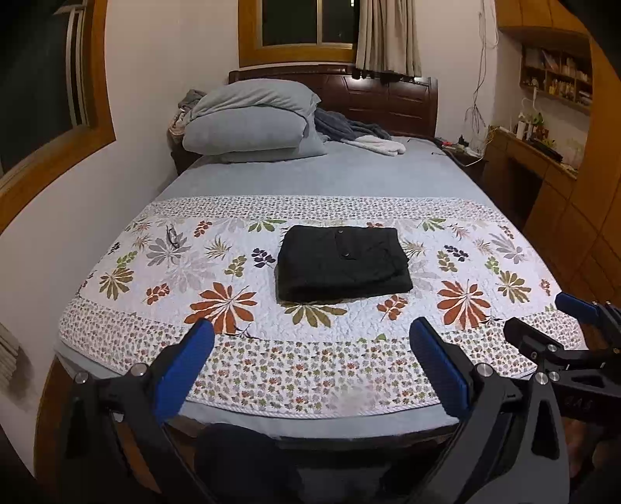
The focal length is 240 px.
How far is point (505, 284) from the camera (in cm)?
54.1
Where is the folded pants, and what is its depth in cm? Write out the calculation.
Location: (342, 264)
Edges: (277, 264), (408, 266)
Apparent size = √((408 − 277)² + (266 − 264)²) = 131 px
Actual size ≈ 32.8 cm
Depth = focal length × actual size / apparent size = 240 × 32.8 / 131 = 60.1 cm
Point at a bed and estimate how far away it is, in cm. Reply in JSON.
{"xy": [311, 175], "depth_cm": 111.2}
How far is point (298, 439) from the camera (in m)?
0.34
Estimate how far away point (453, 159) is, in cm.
165.2
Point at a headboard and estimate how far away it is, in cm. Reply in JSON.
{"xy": [380, 101], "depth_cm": 164.0}
